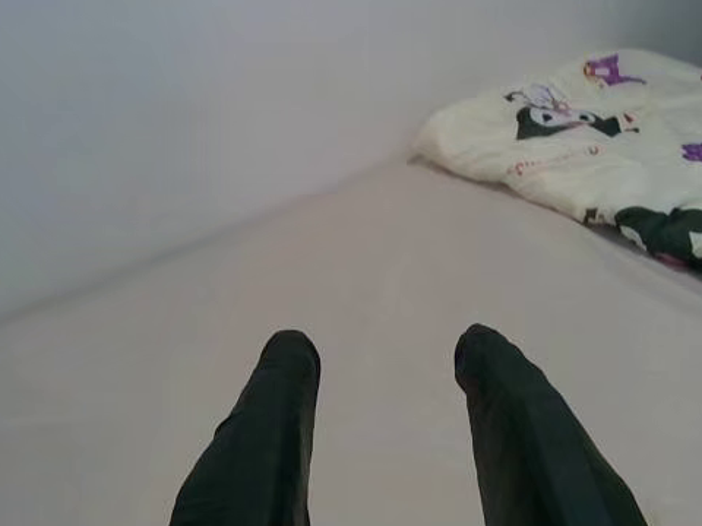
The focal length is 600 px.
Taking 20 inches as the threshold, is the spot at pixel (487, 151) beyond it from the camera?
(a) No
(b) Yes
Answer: (b)
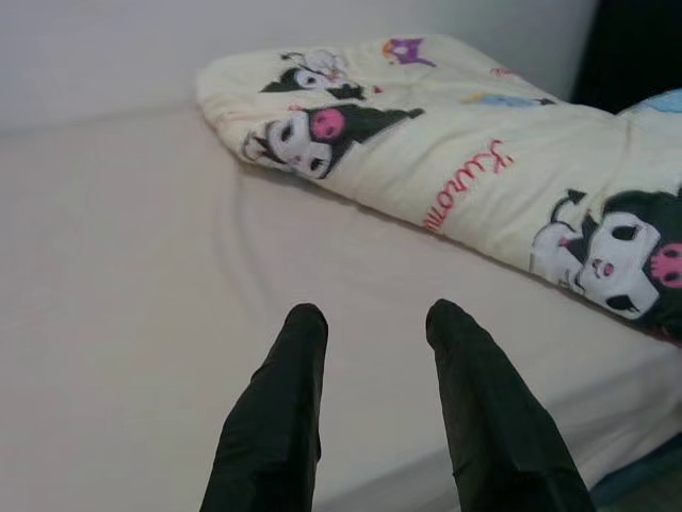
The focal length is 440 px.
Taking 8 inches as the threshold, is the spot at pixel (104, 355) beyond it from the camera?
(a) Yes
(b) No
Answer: (a)
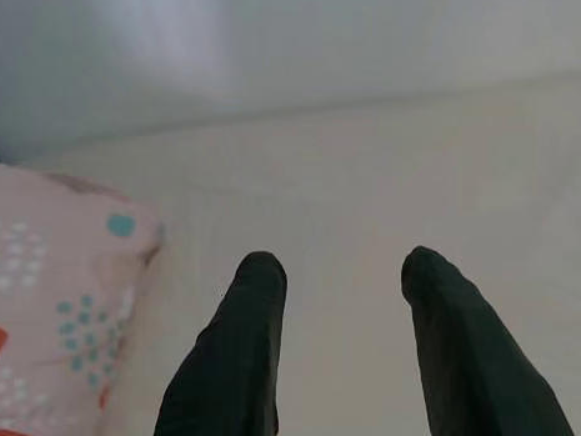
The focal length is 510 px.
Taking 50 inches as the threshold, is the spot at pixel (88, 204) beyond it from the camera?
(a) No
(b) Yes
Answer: (a)
